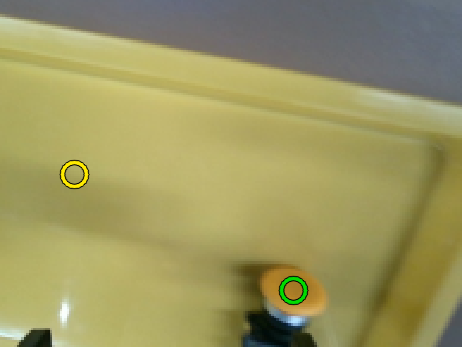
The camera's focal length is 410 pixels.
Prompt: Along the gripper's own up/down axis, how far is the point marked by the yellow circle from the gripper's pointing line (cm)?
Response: up by 6.3 centimeters

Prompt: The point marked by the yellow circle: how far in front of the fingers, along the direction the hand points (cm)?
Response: 8.3 centimeters

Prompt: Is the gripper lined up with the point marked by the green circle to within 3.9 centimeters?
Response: no

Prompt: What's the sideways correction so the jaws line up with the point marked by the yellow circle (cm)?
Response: left by 6.4 centimeters

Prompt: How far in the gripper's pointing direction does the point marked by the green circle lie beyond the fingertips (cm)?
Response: 7.5 centimeters

